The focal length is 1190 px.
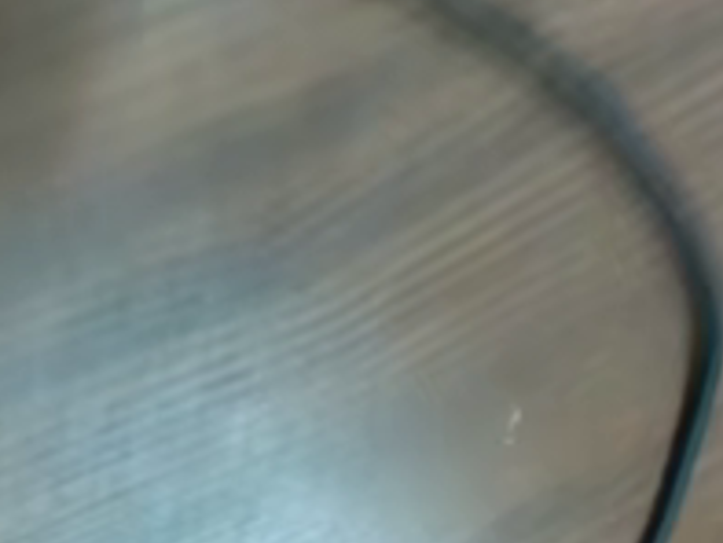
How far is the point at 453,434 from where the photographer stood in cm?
25.6

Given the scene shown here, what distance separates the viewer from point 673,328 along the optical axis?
0.872 feet

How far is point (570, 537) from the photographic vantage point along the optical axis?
0.277 metres

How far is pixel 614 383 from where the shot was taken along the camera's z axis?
266 mm

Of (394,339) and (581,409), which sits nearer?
(394,339)

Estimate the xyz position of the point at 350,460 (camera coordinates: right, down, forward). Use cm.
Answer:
(-0.3, 3.9, 24.9)

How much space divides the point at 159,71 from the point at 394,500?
0.106 meters

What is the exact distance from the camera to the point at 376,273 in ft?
0.778

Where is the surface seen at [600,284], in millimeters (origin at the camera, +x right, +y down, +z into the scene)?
(47, 3, 256)

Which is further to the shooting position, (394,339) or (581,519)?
(581,519)

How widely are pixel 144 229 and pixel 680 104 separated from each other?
0.351 ft

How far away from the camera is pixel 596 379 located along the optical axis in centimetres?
26.4

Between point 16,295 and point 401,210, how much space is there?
0.075 meters

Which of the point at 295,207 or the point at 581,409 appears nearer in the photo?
the point at 295,207

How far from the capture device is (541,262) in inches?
9.81

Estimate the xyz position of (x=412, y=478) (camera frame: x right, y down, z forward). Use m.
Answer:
(0.010, 0.044, 0.257)

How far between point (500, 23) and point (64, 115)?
0.081 m

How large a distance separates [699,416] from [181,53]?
0.143 meters

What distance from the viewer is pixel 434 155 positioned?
0.764ft

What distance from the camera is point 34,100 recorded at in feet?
0.664

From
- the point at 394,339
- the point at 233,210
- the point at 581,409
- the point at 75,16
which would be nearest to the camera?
the point at 75,16

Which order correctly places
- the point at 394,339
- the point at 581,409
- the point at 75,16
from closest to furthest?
the point at 75,16 < the point at 394,339 < the point at 581,409

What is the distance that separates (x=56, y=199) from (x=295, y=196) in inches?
1.76
